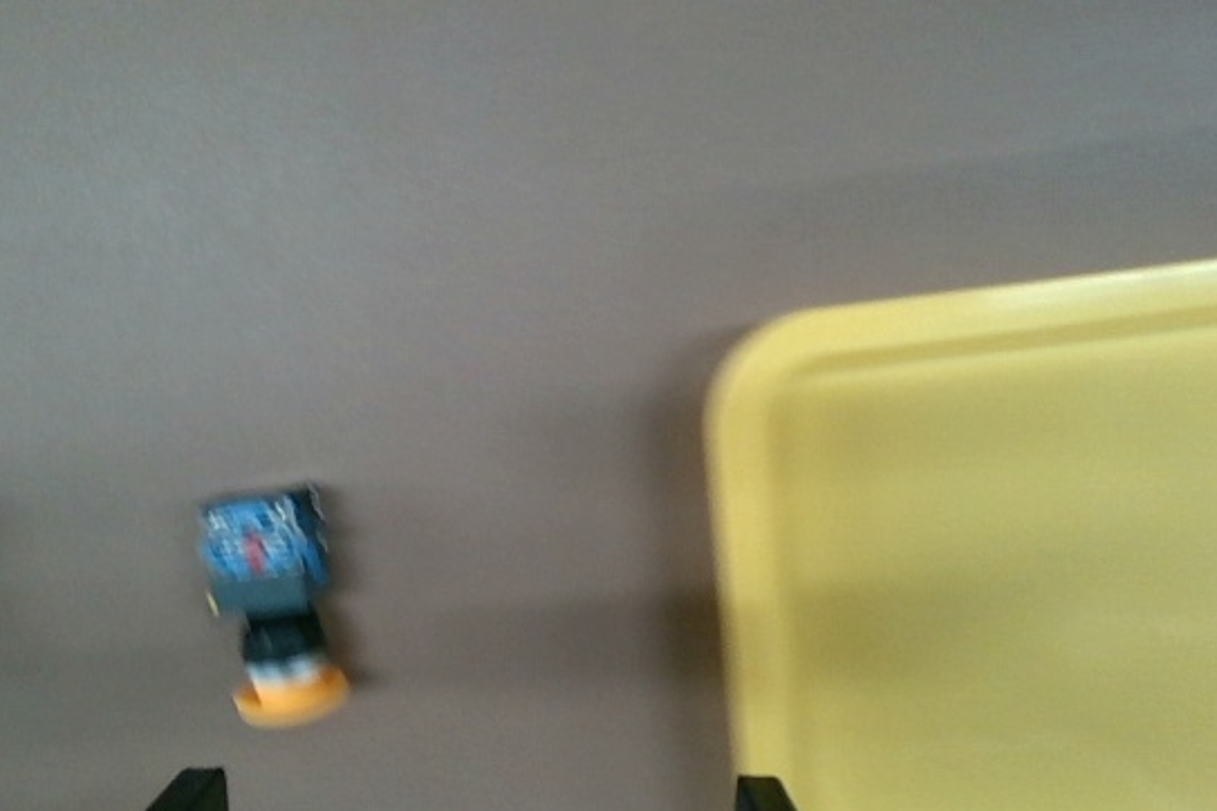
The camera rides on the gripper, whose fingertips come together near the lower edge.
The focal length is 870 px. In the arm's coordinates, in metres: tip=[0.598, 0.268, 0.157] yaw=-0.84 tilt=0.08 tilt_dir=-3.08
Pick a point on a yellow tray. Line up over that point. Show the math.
Yellow tray: pixel (987, 491)
Going straight down, the gripper lands at: (535, 568)
Gap right in the picture: about 0.159 m
Gap up in the picture: about 0.028 m
Picture right, in the arm's axes = (cos(yaw), sin(yaw)) = (cos(-0.84), sin(-0.84)) = (0.667, -0.745)
Picture up, in the arm's axes = (-sin(yaw), cos(yaw)) = (0.745, 0.667)
Move = gap right * picture right + gap up * picture up = 0.159 * (0.667, -0.745) + 0.028 * (0.745, 0.667) = (0.127, -0.100) m
Goal = tip + move = (0.598, 0.268) + (0.127, -0.100) = (0.725, 0.168) m
Length of the move = sqrt(0.127^2 + (-0.100)^2) = 0.162 m
Lined up before moving (within 0.02 m)? 0.162 >= 0.02, so no
